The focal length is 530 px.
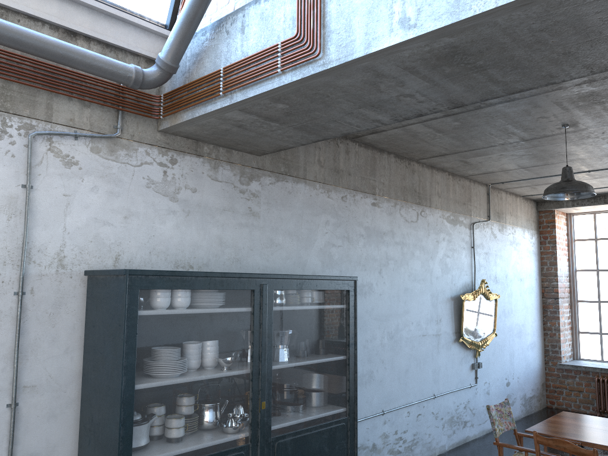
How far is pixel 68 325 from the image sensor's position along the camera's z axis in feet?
11.8

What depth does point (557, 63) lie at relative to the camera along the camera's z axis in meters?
2.89

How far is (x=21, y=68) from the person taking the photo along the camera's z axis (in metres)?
3.47

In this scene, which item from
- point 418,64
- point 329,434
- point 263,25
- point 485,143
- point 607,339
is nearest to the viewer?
point 418,64

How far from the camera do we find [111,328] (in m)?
3.36

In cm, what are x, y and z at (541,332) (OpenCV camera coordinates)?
(447, 198, 992)

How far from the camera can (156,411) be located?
135 inches

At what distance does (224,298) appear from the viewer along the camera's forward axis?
12.7 feet

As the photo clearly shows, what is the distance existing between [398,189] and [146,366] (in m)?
4.23

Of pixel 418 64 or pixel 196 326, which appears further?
pixel 196 326

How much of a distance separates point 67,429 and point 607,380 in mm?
8832

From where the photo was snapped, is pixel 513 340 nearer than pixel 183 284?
No

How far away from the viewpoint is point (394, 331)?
6430mm

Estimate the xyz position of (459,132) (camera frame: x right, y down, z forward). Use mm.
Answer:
(1702, -1051, 5772)

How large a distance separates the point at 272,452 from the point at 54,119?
294 centimetres

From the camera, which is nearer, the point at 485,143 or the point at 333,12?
the point at 333,12

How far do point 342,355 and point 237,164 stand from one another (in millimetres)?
1995

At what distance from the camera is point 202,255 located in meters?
4.45

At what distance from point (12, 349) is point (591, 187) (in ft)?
17.1

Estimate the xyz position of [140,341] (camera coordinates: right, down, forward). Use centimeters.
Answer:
(-105, 73, 337)

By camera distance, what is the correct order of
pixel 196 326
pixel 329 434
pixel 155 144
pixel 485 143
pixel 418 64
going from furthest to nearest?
pixel 485 143 > pixel 329 434 > pixel 155 144 > pixel 196 326 > pixel 418 64

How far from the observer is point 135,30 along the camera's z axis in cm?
410

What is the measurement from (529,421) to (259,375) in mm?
6552
